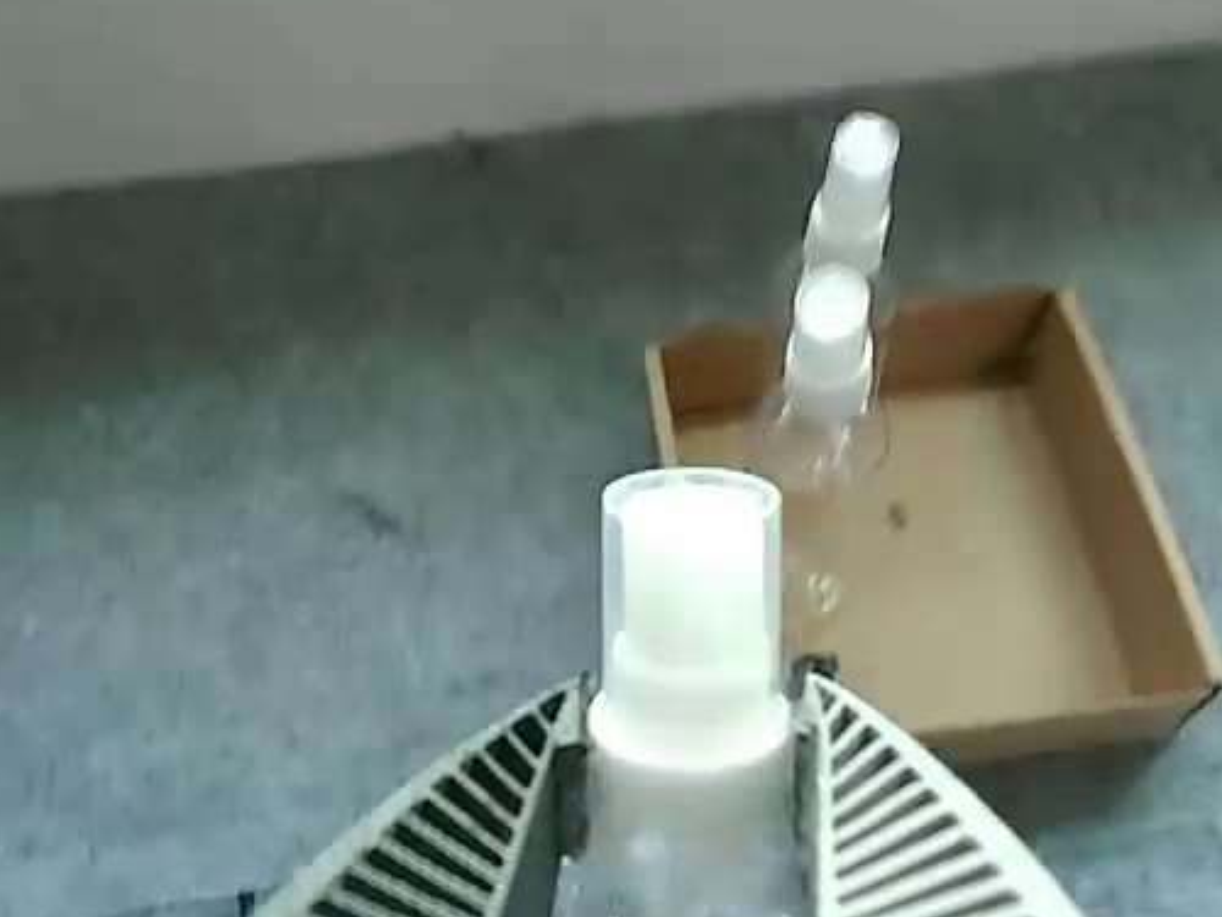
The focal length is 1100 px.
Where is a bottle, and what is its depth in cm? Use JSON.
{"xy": [805, 448], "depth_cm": 31.0}
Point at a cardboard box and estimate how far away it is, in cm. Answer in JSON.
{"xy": [1022, 612], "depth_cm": 37.8}
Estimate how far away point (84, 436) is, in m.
0.43
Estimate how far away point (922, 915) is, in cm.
9.2
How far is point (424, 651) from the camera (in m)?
0.38
